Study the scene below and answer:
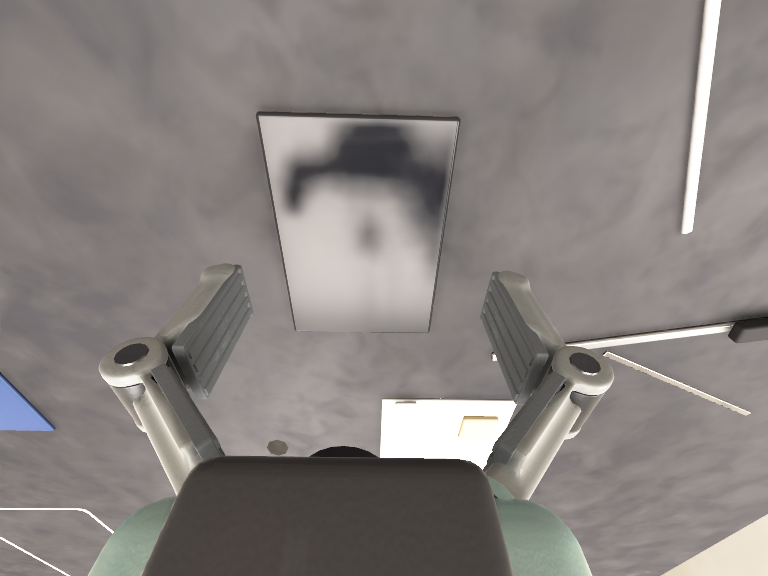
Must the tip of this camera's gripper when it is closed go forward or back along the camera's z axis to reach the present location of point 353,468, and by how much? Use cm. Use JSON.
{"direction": "back", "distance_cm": 10.2}

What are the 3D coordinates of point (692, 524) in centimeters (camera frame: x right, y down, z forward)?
(40.0, 30.6, 43.0)

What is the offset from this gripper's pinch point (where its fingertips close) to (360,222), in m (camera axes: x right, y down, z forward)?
(-0.006, -0.035, 0.037)

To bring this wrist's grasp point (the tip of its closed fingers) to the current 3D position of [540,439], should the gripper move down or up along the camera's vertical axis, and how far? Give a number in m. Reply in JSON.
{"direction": "down", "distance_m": 0.034}

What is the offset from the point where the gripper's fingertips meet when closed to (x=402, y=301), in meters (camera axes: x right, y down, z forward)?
(0.018, 0.007, 0.068)

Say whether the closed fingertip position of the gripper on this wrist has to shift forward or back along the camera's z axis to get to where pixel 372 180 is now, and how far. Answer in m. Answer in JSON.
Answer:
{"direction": "forward", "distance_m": 0.024}

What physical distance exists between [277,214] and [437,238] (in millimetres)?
84

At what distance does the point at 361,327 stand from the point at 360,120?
0.401 ft

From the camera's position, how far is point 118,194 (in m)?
0.168

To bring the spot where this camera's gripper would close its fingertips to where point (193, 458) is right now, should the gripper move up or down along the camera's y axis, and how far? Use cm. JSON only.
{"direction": "down", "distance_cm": 3.5}

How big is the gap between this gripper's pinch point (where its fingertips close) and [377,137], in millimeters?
70

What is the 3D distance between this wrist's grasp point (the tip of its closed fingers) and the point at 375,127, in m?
0.073

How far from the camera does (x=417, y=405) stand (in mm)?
270

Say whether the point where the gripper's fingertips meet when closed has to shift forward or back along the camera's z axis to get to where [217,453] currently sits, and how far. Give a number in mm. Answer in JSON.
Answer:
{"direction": "back", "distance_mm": 62}

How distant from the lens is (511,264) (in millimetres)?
194

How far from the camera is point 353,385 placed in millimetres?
259

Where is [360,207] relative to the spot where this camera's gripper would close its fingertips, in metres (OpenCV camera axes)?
(-0.005, -0.042, 0.032)

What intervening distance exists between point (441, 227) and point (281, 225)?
0.084m

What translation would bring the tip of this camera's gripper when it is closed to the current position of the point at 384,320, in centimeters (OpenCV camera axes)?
(0.7, 1.9, 7.7)

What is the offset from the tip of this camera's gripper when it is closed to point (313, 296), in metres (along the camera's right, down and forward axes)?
(-0.036, 0.004, 0.065)
